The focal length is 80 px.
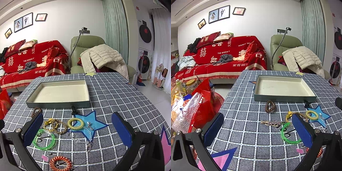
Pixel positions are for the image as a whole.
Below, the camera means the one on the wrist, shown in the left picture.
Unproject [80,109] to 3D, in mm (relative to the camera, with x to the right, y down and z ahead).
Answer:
(-19, 98, 318)

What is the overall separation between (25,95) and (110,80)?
0.582 metres

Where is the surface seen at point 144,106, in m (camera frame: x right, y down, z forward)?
(0.295, 0.096, 0.314)

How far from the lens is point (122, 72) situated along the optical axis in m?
0.909

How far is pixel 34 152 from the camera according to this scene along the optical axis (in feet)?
0.444

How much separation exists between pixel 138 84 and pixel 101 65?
4.685ft

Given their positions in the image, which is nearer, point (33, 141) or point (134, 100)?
point (33, 141)

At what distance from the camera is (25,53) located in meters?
1.442

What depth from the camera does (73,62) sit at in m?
1.305

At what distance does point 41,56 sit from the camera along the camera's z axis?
152.8 centimetres

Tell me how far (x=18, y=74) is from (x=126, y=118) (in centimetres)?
170.0

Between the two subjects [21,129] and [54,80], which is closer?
[21,129]

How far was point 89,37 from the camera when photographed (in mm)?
1420

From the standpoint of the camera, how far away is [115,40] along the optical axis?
1.374 meters

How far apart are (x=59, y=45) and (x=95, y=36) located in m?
0.810

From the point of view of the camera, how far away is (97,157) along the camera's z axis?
0.492 feet

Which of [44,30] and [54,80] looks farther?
[44,30]
